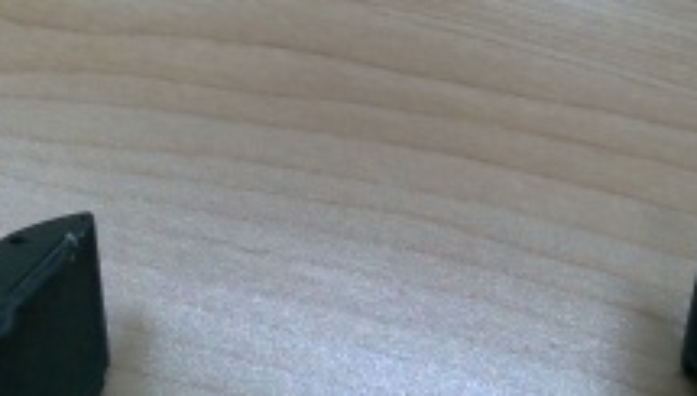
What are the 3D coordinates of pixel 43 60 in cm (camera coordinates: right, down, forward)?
(-5.6, -2.5, 12.8)

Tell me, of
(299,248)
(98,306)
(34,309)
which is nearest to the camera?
(34,309)

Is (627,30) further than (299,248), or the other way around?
(627,30)

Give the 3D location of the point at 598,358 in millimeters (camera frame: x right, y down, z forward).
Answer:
(37, 24, 104)

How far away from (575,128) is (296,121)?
1.91 inches

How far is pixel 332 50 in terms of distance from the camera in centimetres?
13.1

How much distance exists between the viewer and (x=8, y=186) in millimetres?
116

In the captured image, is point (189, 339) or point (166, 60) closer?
point (189, 339)

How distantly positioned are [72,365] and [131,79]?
0.063m

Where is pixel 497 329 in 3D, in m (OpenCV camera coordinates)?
(0.022, 0.020, 0.106)

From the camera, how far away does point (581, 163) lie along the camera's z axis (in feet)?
0.394

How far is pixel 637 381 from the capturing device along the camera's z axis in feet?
0.338

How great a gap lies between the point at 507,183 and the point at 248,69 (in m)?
0.050

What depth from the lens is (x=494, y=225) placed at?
0.114m

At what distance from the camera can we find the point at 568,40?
133 mm

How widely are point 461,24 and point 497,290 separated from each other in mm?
53

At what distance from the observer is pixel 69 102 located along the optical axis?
12.4 cm

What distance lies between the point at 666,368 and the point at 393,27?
0.075 metres

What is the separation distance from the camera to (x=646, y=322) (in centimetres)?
10.7

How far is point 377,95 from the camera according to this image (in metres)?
0.126

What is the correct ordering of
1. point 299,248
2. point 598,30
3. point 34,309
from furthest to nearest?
point 598,30 → point 299,248 → point 34,309

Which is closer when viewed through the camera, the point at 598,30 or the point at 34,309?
the point at 34,309
